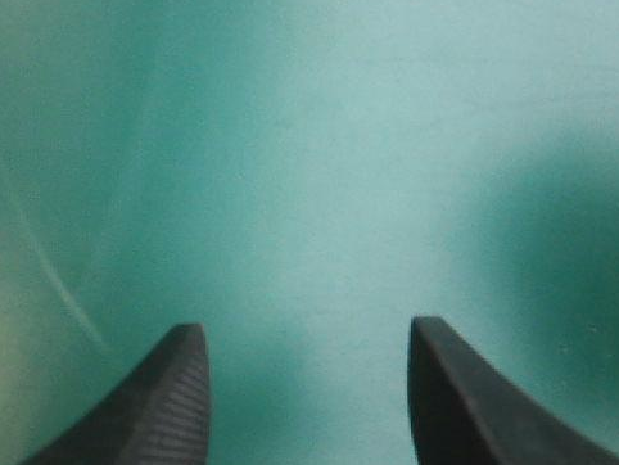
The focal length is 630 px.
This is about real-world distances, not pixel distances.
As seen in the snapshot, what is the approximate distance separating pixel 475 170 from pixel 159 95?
0.117m

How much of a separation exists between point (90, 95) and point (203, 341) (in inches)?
5.20

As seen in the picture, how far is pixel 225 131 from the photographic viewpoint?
0.722 ft

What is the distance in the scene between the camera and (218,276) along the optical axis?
0.212 meters

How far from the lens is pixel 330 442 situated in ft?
0.690

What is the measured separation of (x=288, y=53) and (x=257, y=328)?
0.325 ft

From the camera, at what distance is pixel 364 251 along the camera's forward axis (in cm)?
22.2

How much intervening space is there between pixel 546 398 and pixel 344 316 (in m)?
0.077

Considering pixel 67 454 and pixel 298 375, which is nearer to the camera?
pixel 67 454

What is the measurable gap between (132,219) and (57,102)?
47 millimetres

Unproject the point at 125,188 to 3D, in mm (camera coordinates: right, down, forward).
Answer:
(-61, -15, 210)

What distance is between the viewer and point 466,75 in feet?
0.788

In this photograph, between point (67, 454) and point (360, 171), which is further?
point (360, 171)

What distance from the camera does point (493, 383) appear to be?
9.2cm

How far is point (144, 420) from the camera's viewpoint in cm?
8.5

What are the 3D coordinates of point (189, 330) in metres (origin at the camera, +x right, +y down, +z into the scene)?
(-0.021, 0.017, 0.113)

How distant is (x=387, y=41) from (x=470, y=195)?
6.6 centimetres

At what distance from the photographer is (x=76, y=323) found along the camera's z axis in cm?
20.1

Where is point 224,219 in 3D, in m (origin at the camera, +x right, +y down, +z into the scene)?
(-0.029, -0.005, 0.215)

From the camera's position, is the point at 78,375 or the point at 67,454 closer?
the point at 67,454

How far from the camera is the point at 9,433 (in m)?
0.193
